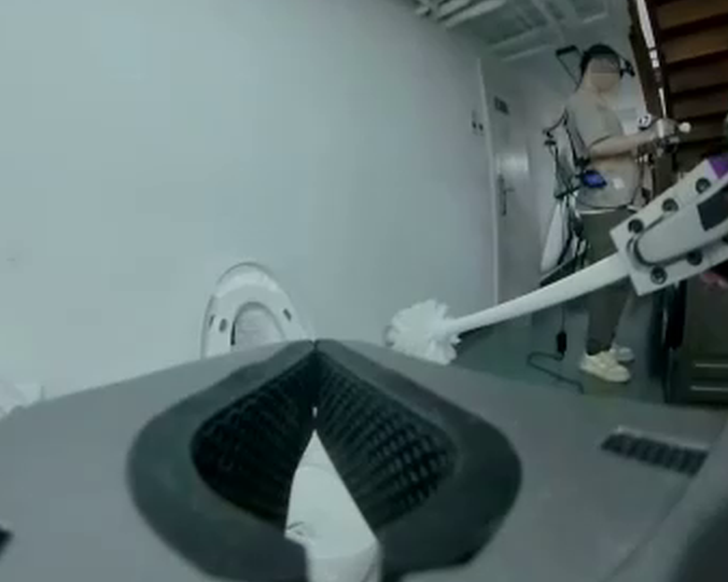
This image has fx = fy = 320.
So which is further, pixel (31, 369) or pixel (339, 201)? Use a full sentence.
As for pixel (31, 369) and pixel (339, 201), the farther away is pixel (339, 201).
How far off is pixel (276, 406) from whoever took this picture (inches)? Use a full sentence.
From the lens, pixel (276, 406) is about 3.8 in away.
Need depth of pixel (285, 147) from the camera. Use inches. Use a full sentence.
From where the picture was taken, pixel (285, 147) is about 45.9 in away.
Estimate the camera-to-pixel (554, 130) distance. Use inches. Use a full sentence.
Along the camera's viewing axis, pixel (554, 130) is 58.5 in out.
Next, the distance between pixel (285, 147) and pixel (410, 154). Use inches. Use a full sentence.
A straight line from pixel (285, 147) to pixel (410, 154) would be 32.1 in long.
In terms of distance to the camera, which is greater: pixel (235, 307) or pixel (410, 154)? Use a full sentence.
In terms of distance to the camera, between pixel (235, 307) and pixel (410, 154) the larger belongs to pixel (410, 154).
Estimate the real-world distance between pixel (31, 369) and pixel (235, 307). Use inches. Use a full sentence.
The vector from pixel (31, 369) to pixel (235, 307) has a length of 26.9 in.
